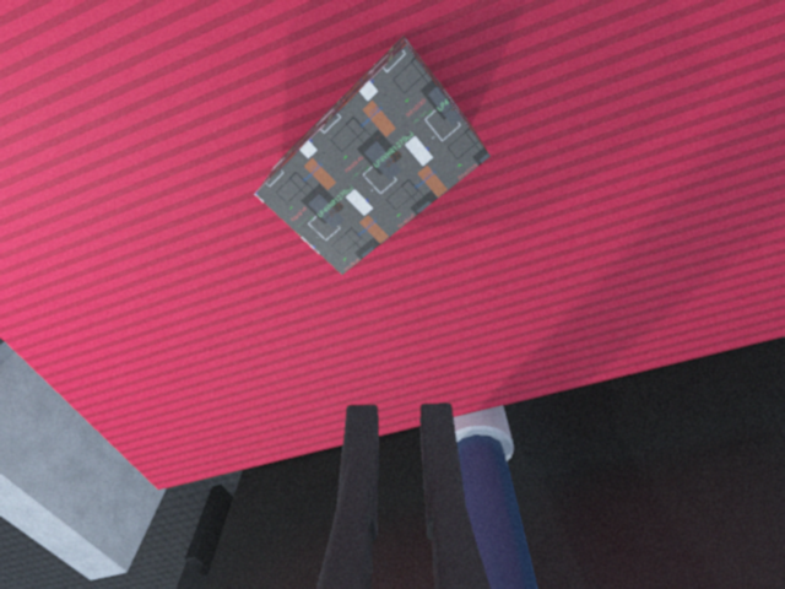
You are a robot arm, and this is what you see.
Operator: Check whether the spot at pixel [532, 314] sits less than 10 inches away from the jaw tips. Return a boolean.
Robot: false
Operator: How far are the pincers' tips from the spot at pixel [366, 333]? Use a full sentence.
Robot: From the end effector fingertips to the spot at pixel [366, 333] it is 13.8 inches.
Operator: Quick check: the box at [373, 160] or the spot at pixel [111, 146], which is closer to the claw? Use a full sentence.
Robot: Checking the box at [373, 160] against the spot at pixel [111, 146], the one nearer my gripper is the box at [373, 160].
